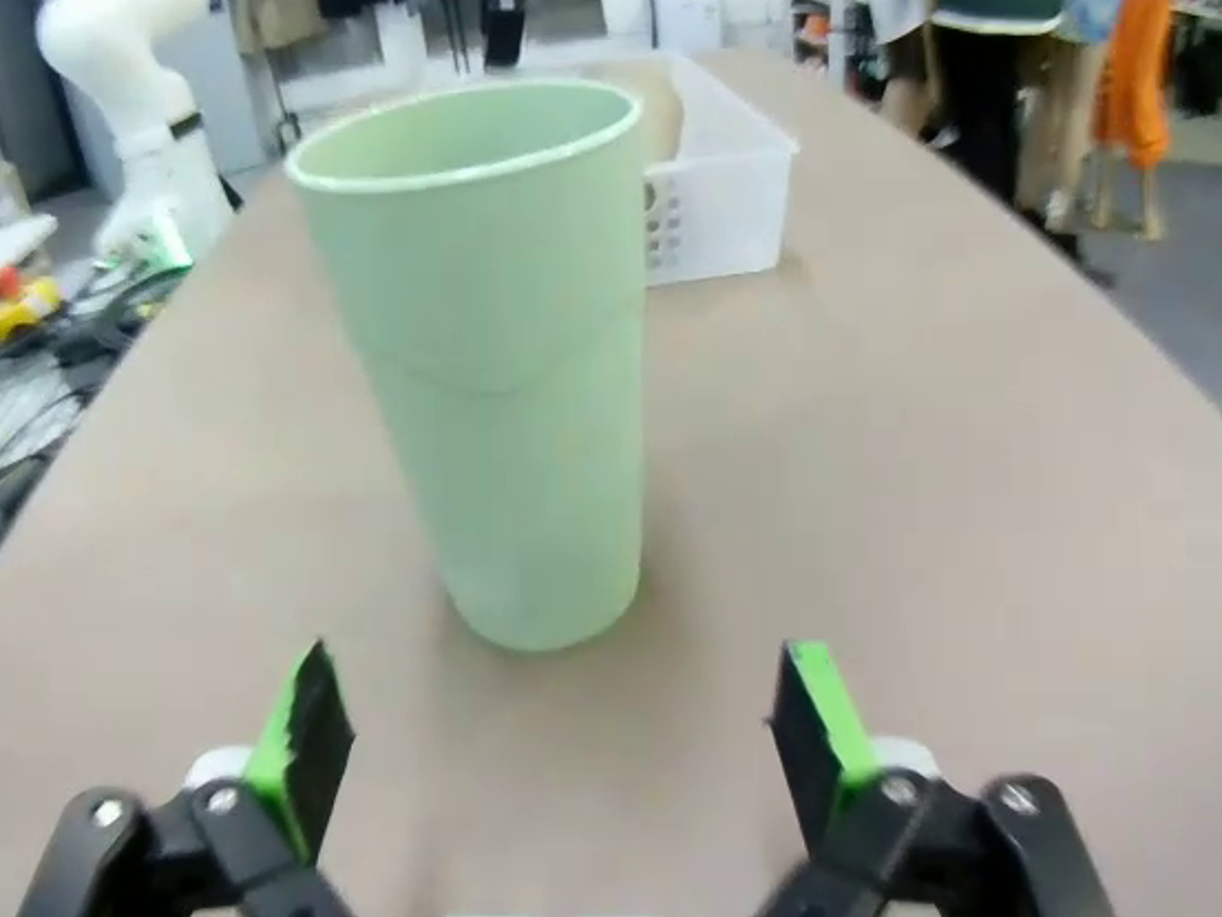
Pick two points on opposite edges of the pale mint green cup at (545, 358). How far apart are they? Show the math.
Actual size ~ 16.6 cm
Edges: (445, 92), (633, 591)
Apparent size = sqrt((633 - 445)**2 + (591 - 92)**2) = 533 px
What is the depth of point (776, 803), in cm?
19.8
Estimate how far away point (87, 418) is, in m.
0.408
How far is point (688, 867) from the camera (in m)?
0.187
